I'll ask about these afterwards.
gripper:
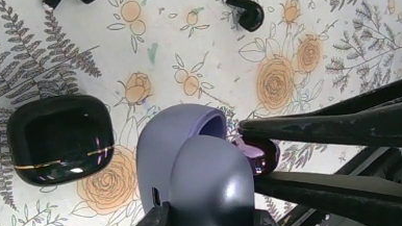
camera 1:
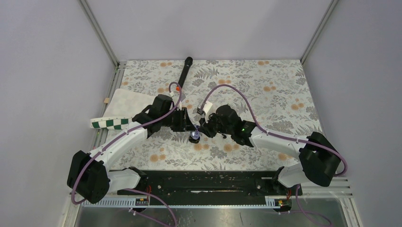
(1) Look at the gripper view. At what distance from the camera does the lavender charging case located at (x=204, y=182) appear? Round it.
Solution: 13 cm.
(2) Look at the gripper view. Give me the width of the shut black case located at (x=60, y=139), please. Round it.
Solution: 5 cm.
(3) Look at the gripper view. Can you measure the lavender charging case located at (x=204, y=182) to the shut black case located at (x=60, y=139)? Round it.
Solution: 12 cm.
